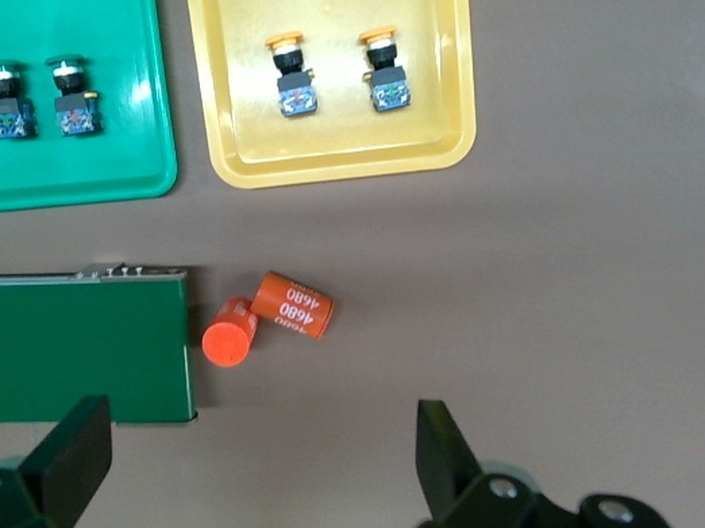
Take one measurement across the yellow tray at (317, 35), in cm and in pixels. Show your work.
Real size ≈ 26.8 cm
Edge pixels: (195, 43), (468, 27)
Apparent size = √((468 − 195)² + (43 − 27)²) = 273 px
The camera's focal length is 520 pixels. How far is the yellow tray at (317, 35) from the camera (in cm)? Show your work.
Distance = focal length × real size / apparent size = 520 × 26.8 / 273 = 51.0 cm
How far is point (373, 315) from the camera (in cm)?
57.4
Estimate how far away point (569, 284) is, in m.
0.56
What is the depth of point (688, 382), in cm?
57.3
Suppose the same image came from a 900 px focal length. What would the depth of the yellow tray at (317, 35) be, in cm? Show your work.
Distance = focal length × real size / apparent size = 900 × 26.8 / 273 = 88.4 cm
